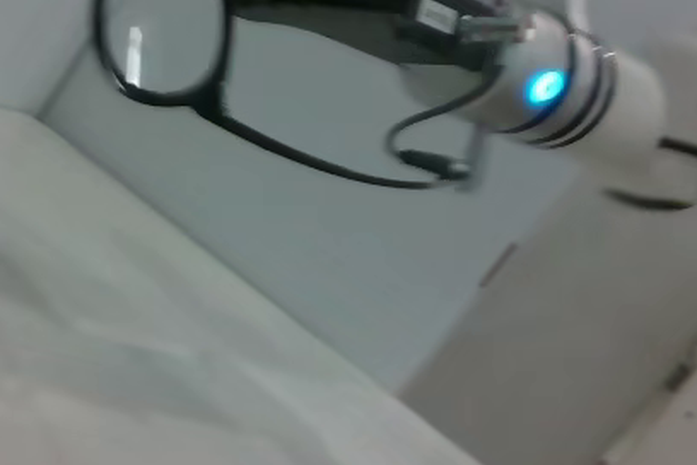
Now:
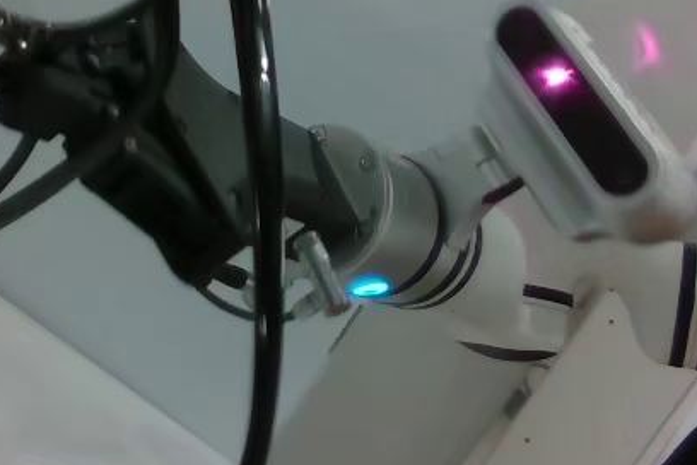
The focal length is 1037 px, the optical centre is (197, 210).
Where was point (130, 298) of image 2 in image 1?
[288, 228]
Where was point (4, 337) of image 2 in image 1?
[173, 255]
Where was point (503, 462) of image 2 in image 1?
[662, 436]
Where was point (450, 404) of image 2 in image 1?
[608, 374]
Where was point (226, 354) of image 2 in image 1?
[377, 284]
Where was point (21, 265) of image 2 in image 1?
[189, 194]
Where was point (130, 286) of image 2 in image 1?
[289, 217]
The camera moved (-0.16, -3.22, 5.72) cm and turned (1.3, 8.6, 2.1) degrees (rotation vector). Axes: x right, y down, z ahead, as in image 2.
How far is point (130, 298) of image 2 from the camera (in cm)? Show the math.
Match in image 1: (288, 228)
Lens distortion: small
Corrected for the turn = (288, 228) rotated by (-1.3, -8.6, -2.1) degrees = (133, 251)
Disparity in y = 251 - 298 = -47 px
Pixels from centre = 251 - 210 = 41 px
Depth = (focal length · move down - pixels from centre · move ahead) / disparity = (1037 · (-3.22) - 41 · 5.72) / (-47) = (-3339.14 - 234.52) / (-47) = -3573.66 / (-47) = 76.0 cm
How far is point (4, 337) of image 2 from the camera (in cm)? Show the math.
Match in image 1: (173, 255)
Lens distortion: small
Corrected for the turn = (173, 255) rotated by (-1.3, -8.6, -2.1) degrees = (18, 283)
Disparity in y = 283 - 337 = -54 px
Pixels from centre = 283 - 210 = 73 px
Depth = (focal length · move down - pixels from centre · move ahead) / disparity = (1037 · (-3.22) - 73 · 5.72) / (-54) = (-3339.14 - 417.56) / (-54) = -3756.7 / (-54) = 69.6 cm
